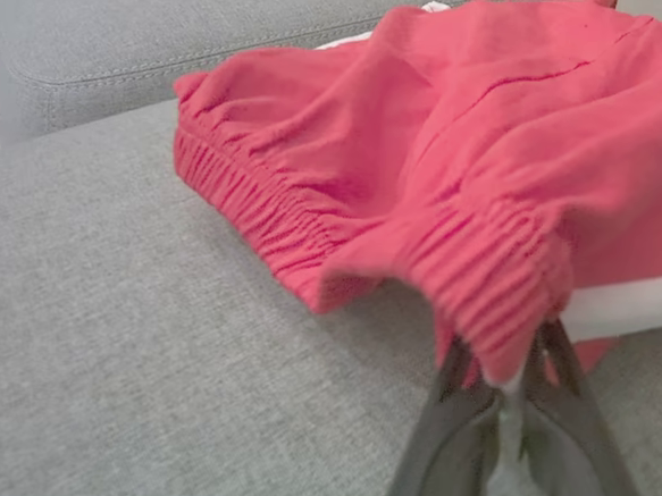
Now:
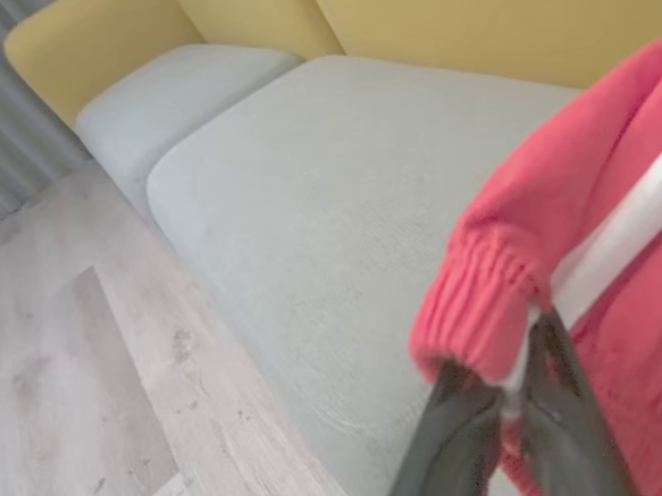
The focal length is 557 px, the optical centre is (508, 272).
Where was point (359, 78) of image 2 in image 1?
out of view
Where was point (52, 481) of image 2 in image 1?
out of view
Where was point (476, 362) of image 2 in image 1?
moved
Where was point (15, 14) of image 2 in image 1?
out of view
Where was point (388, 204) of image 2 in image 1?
out of view
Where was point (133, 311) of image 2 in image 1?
out of view
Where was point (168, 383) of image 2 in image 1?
out of view
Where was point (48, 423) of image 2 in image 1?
out of view
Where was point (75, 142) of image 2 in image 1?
out of view
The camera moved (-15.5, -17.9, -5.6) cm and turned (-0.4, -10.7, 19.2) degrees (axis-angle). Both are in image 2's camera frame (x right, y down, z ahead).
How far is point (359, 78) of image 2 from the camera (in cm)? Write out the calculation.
Same point in image 1: out of view, so can't triangulate
Depth ≈ 109.4 cm
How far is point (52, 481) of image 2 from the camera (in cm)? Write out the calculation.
Same point in image 1: out of view, so can't triangulate
Depth ≈ 111.0 cm
